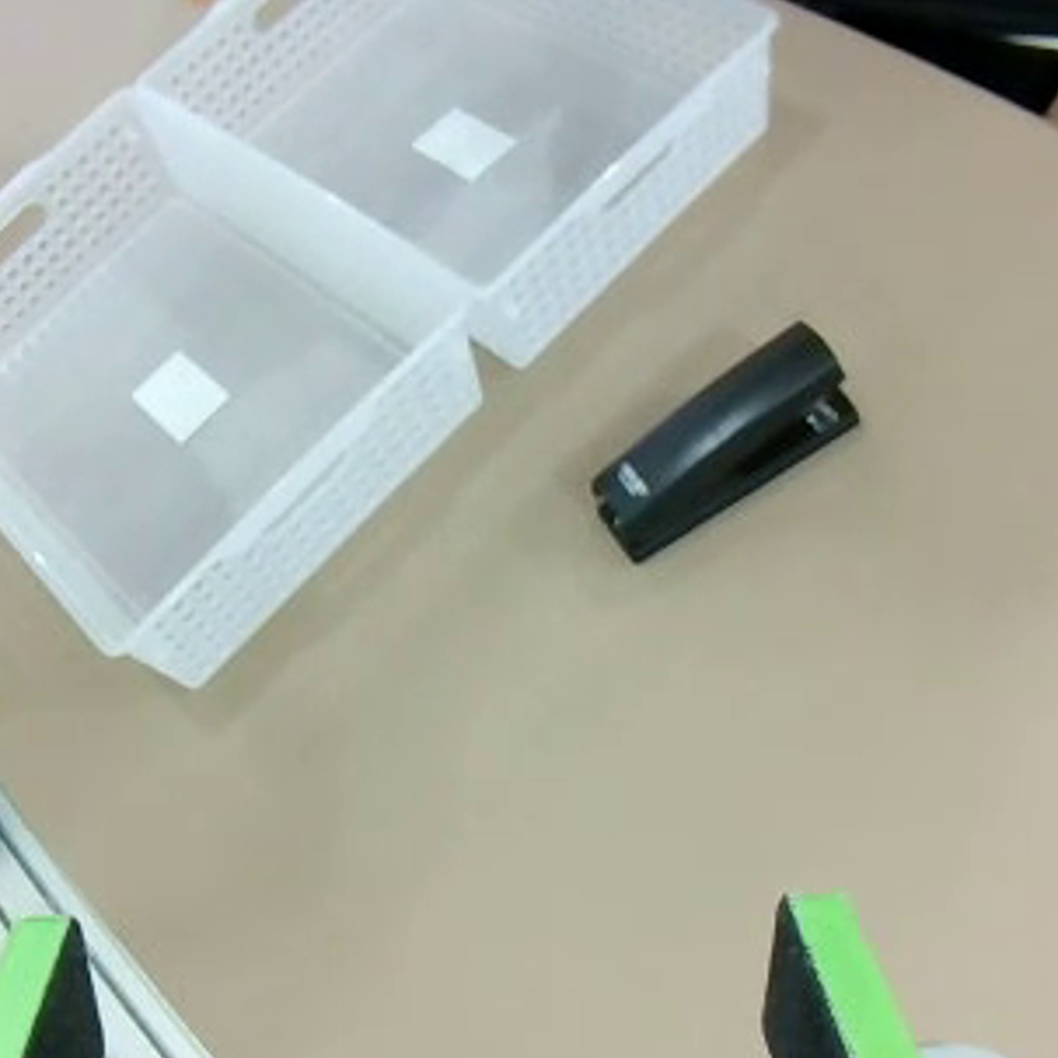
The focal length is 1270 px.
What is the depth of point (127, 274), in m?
0.700
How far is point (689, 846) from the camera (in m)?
0.472
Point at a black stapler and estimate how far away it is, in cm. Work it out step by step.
Pixel: (773, 410)
Endpoints: (606, 520), (839, 365)
Span in pixels = √((839 − 606)² + (520 − 365)²) = 280 px
Actual span ≈ 11.5 cm
Distance = focal length × actual span / span in pixels = 1270 × 11.5 / 280 = 52.2 cm
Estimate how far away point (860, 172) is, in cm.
58.4
